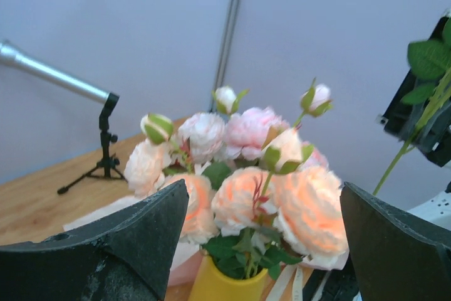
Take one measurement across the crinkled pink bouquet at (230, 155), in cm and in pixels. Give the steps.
True size ≈ 23.4 cm
Edges: (222, 87), (245, 278)
Size in the image = √((245 - 222)² + (278 - 87)²) = 192 px
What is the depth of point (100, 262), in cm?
6.9
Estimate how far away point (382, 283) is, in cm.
9.5
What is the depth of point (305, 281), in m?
0.66
